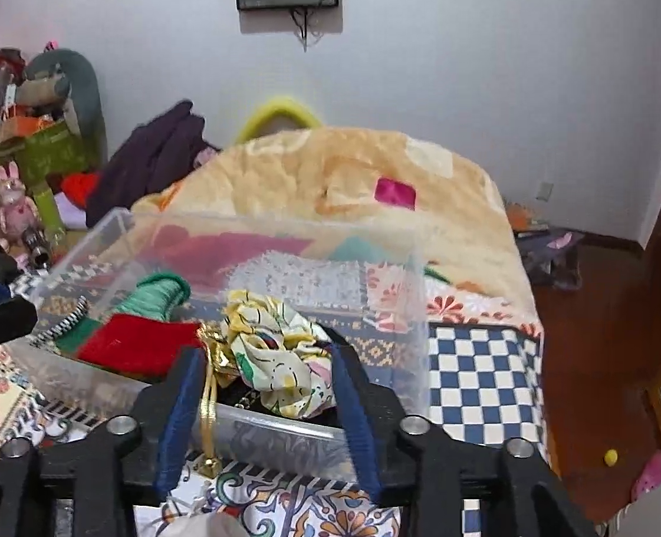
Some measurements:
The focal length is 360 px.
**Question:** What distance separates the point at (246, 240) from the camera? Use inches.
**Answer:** roughly 11 inches

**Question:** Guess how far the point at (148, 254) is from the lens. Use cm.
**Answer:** roughly 30 centimetres

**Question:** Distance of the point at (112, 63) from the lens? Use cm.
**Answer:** roughly 128 centimetres

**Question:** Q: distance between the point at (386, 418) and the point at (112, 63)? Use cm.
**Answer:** roughly 186 centimetres

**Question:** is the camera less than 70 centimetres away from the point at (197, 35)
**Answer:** no

